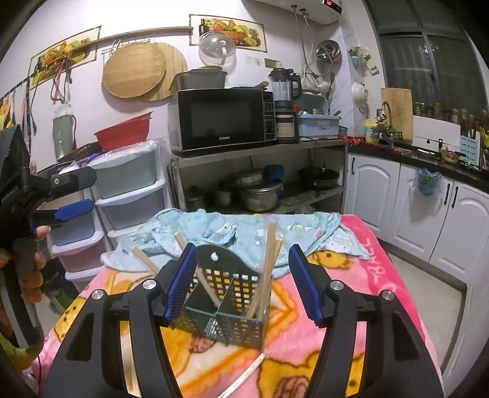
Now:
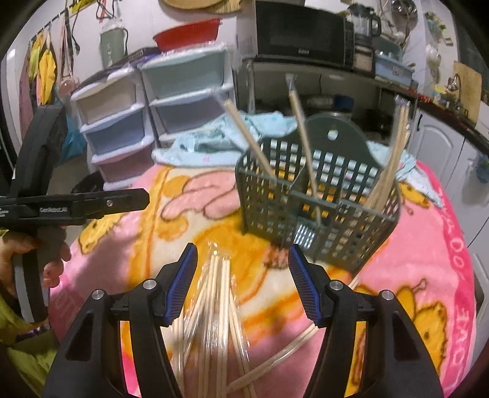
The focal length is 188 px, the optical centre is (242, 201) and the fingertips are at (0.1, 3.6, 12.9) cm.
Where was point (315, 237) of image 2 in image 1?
[222, 330]
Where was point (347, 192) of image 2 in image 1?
[240, 293]
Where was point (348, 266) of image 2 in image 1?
[253, 346]
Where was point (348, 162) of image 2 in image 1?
[232, 274]
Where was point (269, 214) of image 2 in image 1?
[182, 318]
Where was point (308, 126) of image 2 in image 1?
[196, 252]
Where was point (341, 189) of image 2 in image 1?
[233, 293]
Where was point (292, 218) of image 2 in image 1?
[198, 321]
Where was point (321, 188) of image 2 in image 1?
[220, 292]
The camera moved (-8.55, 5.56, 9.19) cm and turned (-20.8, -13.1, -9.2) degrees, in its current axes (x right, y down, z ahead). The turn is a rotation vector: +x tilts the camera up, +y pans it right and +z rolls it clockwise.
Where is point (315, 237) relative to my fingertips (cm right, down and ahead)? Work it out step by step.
Same point in image 1: (222, 330)
Lens distortion: too large to triangulate
Depth ≈ 20.1 cm
Right of the camera ≈ 8.4 cm
Down from the camera ≈ 4.1 cm
From the fingertips = (right, down, depth) − fingertips = (8.4, 4.1, 20.1) − (0.1, 3.6, 12.9) = (8.3, 0.5, 7.2) cm
Between the fingers? no
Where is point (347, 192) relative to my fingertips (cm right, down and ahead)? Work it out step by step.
Same point in image 1: (240, 293)
Lens distortion: too large to triangulate
Depth ≈ 21.5 cm
Right of the camera ≈ 13.5 cm
Down from the camera ≈ -1.2 cm
From the fingertips = (right, down, depth) − fingertips = (13.5, -1.2, 21.5) − (0.1, 3.6, 12.9) = (13.4, -4.8, 8.6) cm
Between the fingers? no
